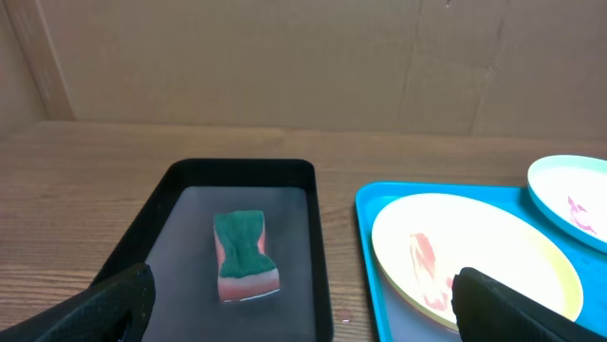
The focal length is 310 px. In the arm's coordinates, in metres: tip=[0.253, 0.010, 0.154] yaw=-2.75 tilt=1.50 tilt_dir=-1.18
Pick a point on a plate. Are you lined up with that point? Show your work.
Plate: at (441, 233)
Where the gripper would land if lowered straight down: below the picture
Offset right in the picture: about 0.161 m
Offset up in the picture: about 0.202 m
Picture right, in the arm's axes = (cos(yaw), sin(yaw)) = (cos(-2.75), sin(-2.75)) = (-0.924, -0.382)
Picture up, in the arm's axes = (-sin(yaw), cos(yaw)) = (0.382, -0.924)
Move = offset right * picture right + offset up * picture up = 0.161 * (-0.924, -0.382) + 0.202 * (0.382, -0.924) = (-0.072, -0.248) m
Target = tip + move = (0.253, 0.010) + (-0.072, -0.248) = (0.181, -0.238) m
Distance to move = sqrt((-0.072)^2 + (-0.248)^2) = 0.258 m
Lined up (within 0.02 m)? 0.258 >= 0.02, so no
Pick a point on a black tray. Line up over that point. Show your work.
Black tray: at (249, 177)
Where the gripper would land if lowered straight down: below the picture
Offset right in the picture: about -0.071 m
Offset up in the picture: about 0.295 m
Picture right, in the arm's axes = (cos(yaw), sin(yaw)) = (cos(-2.75), sin(-2.75)) = (-0.924, -0.382)
Picture up, in the arm's axes = (-sin(yaw), cos(yaw)) = (0.382, -0.924)
Move = offset right * picture right + offset up * picture up = -0.071 * (-0.924, -0.382) + 0.295 * (0.382, -0.924) = (0.178, -0.245) m
Target = tip + move = (0.253, 0.010) + (0.178, -0.245) = (0.431, -0.235) m
Distance to move = sqrt(0.178^2 + (-0.245)^2) = 0.303 m
Lined up before moving (within 0.02 m)? 0.303 >= 0.02, so no
